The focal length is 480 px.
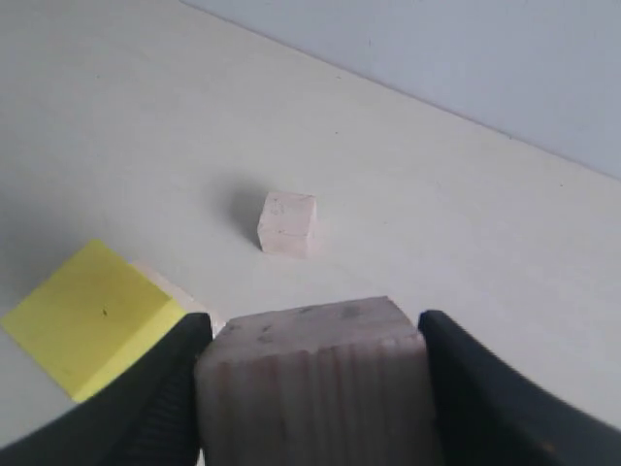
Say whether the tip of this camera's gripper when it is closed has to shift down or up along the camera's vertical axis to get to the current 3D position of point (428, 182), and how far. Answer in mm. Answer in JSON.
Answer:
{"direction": "up", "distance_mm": 62}

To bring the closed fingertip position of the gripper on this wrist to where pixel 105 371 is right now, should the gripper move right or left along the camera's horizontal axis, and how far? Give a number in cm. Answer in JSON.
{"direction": "left", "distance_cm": 9.5}

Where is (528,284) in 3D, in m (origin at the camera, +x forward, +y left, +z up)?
(0.378, -0.172, -0.056)

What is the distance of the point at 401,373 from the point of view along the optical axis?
97 mm

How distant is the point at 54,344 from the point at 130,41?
44.0cm

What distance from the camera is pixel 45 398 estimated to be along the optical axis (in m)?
0.349

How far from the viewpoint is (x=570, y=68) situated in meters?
0.375

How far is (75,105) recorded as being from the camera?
51.2 centimetres

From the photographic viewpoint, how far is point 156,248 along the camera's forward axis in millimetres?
410

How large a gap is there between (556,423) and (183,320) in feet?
0.253

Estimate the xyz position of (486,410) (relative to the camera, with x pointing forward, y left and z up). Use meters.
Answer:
(0.080, -0.029, -0.032)

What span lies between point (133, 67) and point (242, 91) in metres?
0.133

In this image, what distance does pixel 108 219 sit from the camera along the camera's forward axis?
430mm

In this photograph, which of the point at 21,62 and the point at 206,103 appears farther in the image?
the point at 21,62

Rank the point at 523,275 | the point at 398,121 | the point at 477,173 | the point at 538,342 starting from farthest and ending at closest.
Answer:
1. the point at 398,121
2. the point at 477,173
3. the point at 523,275
4. the point at 538,342

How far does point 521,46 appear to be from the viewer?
0.385 meters

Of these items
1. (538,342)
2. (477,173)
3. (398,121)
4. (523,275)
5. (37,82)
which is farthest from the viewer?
(37,82)

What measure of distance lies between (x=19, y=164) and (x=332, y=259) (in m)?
0.322

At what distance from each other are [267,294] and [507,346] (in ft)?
0.605

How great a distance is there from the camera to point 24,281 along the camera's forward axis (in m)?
0.401

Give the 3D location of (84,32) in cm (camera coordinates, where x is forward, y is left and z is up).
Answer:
(57.8, 26.8, 21.7)

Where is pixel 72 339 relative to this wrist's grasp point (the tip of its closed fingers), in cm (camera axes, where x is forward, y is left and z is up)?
(10.7, 11.3, -2.5)

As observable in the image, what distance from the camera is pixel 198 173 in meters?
0.452

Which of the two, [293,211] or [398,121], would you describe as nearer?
[293,211]

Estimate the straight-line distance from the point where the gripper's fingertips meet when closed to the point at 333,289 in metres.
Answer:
0.264

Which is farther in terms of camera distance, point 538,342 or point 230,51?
point 230,51

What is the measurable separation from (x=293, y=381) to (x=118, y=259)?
0.589 feet
